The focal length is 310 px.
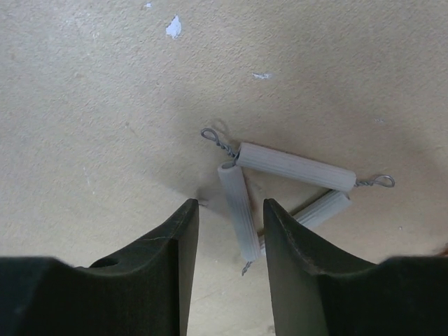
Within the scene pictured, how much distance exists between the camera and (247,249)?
163 millimetres

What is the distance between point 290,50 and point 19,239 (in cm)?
17.9

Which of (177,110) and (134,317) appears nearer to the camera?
(134,317)

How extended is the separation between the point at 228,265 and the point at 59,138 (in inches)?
4.55

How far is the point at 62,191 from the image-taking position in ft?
0.51

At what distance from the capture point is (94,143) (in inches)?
5.48

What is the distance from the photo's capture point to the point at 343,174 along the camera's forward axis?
14.0 cm

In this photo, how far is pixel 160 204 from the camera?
6.25 inches

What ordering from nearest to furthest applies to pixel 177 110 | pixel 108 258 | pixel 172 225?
pixel 108 258, pixel 172 225, pixel 177 110

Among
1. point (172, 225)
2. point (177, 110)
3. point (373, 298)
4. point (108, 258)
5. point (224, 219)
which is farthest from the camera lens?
point (224, 219)

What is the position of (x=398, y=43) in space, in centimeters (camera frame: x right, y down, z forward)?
(6.5, -4.6, 11.1)

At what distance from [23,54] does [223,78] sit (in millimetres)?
76

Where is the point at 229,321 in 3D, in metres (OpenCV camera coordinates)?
(0.004, 0.113, 0.222)

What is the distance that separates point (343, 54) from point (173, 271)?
3.85 inches

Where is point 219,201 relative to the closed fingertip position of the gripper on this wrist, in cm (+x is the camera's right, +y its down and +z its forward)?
(-0.6, -0.1, 0.7)

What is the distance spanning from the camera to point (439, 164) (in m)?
0.14

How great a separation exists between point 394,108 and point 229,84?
70mm

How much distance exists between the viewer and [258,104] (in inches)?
4.96

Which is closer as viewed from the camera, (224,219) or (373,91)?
(373,91)

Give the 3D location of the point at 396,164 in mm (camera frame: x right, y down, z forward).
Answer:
(82, -2, 140)

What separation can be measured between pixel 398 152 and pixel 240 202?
3.03 inches

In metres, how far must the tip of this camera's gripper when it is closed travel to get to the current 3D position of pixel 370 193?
0.07

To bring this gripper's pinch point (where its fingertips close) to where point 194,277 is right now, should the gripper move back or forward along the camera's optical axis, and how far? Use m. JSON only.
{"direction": "forward", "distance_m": 0.044}

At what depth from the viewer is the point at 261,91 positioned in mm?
123

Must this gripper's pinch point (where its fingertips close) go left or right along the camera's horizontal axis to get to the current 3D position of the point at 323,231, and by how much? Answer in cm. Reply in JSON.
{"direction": "right", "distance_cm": 5.2}

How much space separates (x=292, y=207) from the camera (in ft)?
0.51

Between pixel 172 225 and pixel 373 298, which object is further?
pixel 172 225
